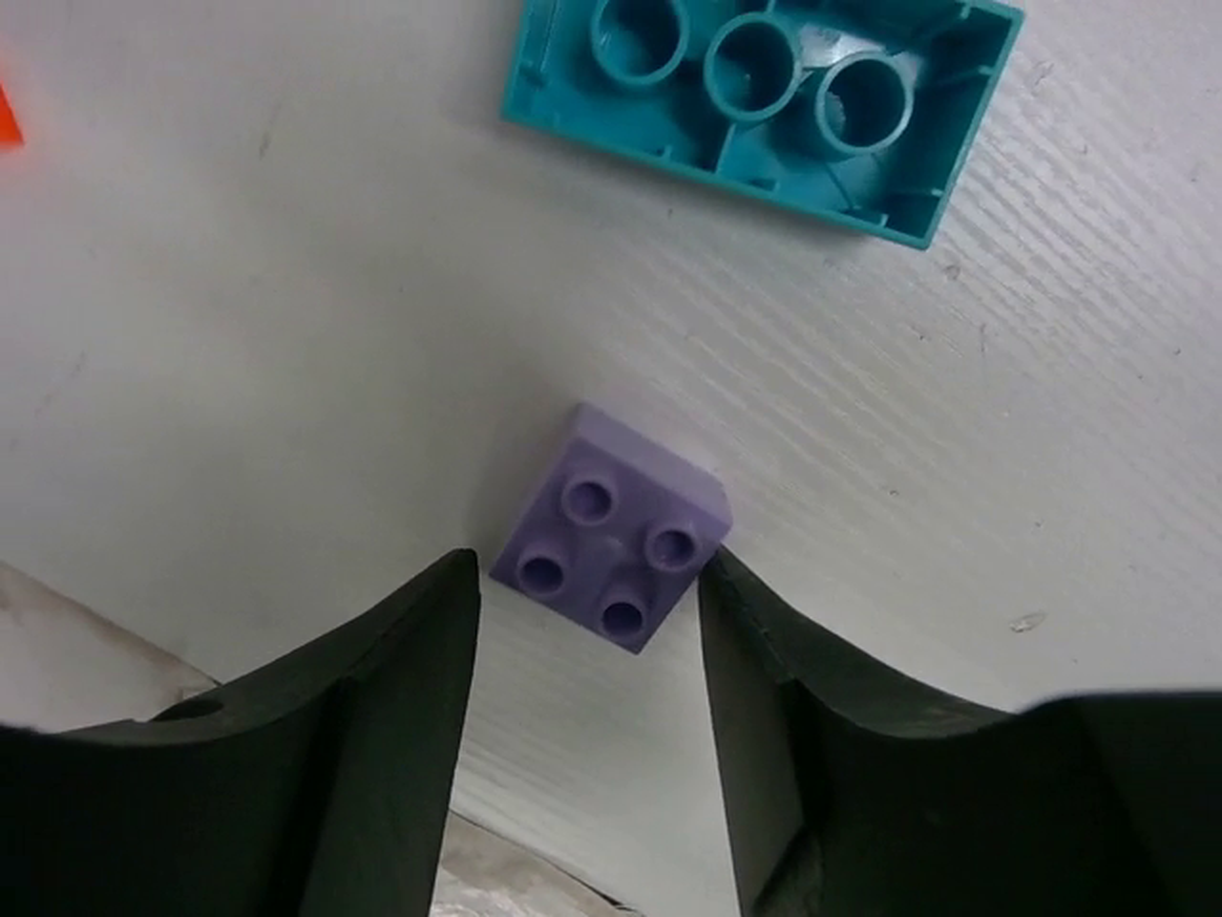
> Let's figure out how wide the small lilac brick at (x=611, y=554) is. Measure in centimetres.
3.0 cm
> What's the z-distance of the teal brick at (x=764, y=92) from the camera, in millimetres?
105 mm.
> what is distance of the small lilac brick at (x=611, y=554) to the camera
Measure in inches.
Looks like 5.1 in.
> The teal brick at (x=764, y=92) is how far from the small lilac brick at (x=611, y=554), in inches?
That's roughly 2.9 in.
